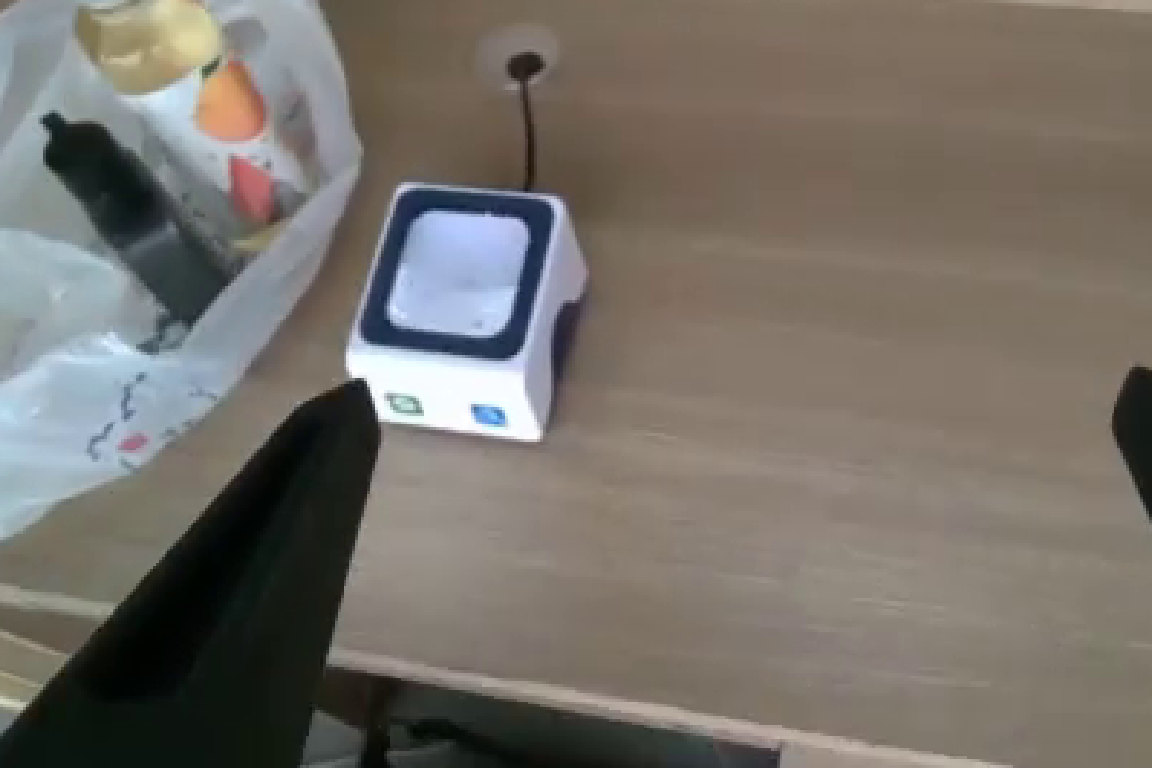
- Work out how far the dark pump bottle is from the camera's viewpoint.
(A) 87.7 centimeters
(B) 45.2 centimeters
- B
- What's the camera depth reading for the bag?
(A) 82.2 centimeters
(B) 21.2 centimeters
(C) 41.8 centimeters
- C
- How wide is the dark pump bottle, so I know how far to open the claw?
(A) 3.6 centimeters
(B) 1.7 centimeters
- A
